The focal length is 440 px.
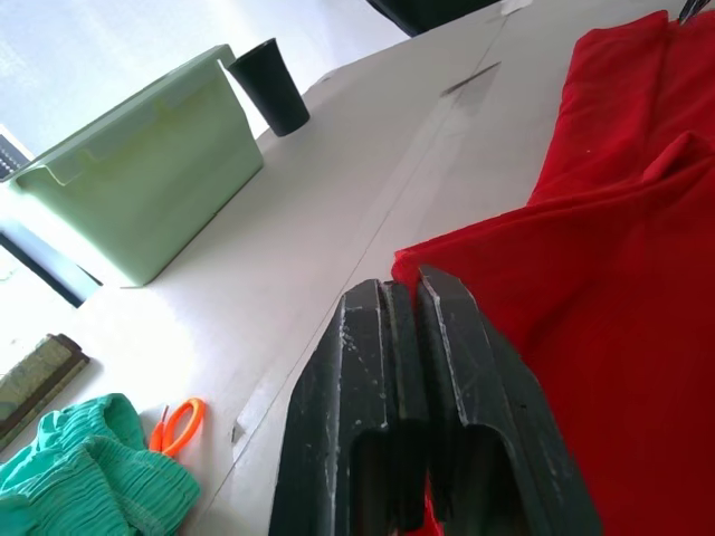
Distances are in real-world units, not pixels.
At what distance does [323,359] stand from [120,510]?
168 millimetres

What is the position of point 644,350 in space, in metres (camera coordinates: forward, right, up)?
(0.152, 0.099, -0.030)

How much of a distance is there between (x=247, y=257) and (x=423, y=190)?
0.170 meters

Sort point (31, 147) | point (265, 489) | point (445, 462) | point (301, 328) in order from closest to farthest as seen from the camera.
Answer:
point (445, 462), point (265, 489), point (301, 328), point (31, 147)

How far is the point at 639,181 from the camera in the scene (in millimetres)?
197

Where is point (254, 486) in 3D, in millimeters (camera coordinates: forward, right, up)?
(192, -47, -97)

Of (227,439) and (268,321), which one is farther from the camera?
(268,321)

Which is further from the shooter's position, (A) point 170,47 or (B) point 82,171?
(A) point 170,47

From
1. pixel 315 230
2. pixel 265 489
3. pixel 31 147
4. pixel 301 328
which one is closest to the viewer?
pixel 265 489

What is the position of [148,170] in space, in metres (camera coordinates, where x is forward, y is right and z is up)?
(0.445, -0.216, 0.097)

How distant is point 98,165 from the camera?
0.403m

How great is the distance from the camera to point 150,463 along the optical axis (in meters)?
0.202

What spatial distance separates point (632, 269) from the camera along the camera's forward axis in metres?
0.173

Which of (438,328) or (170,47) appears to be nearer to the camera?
(438,328)

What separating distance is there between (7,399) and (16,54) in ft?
1.769

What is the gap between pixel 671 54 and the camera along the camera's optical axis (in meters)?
0.281

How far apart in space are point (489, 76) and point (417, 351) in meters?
0.445

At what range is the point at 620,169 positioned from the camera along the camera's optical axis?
21.5 cm

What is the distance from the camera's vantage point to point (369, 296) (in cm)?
7.8

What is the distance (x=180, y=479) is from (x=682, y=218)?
248 mm

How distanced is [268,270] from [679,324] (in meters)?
0.273

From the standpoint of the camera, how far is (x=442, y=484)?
2.43 inches

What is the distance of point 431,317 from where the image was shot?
0.073m
